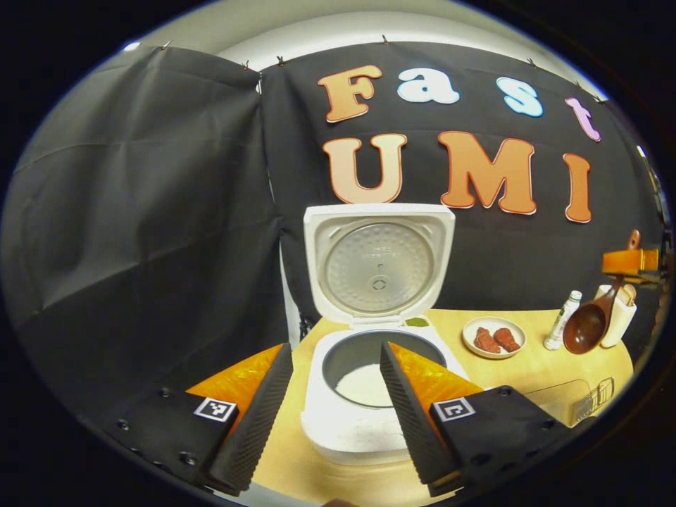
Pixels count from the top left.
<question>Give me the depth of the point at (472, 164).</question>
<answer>Close to 23.9 in.</answer>
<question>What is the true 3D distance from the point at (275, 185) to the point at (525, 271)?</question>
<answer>About 43.8 in apart.</answer>
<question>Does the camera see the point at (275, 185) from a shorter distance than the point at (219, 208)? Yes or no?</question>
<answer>No.</answer>
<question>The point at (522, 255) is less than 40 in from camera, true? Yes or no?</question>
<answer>Yes.</answer>
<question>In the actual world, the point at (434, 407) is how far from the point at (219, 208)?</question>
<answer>My estimate is 32.1 in.</answer>
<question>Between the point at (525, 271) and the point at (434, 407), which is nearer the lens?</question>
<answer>Should be the point at (434, 407).</answer>
